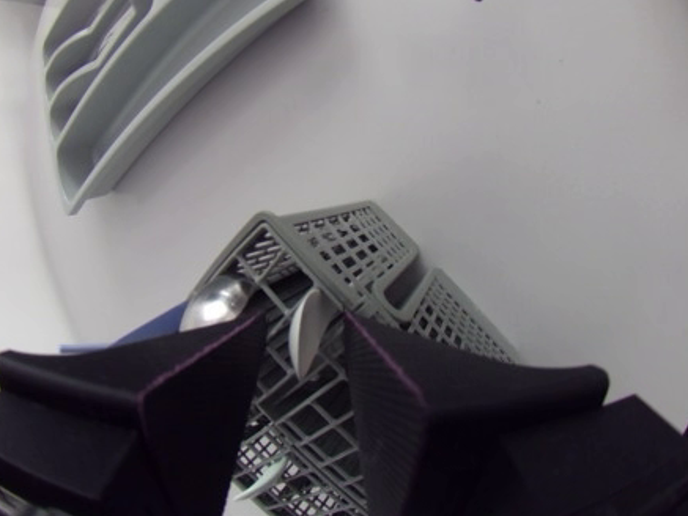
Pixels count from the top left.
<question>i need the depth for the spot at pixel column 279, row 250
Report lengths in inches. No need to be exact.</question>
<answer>I'd say 5 in.</answer>
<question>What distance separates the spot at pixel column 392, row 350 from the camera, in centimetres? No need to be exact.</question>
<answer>7 cm or so.</answer>
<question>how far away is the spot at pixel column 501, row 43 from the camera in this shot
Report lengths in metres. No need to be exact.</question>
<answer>Somewhere near 0.18 m.</answer>
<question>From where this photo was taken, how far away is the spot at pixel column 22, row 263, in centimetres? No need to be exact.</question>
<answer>Roughly 44 cm from the viewpoint.</answer>
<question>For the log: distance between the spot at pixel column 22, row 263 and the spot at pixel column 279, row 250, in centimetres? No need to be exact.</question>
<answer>Somewhere around 63 cm.</answer>
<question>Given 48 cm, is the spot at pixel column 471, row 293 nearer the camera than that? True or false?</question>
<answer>true</answer>
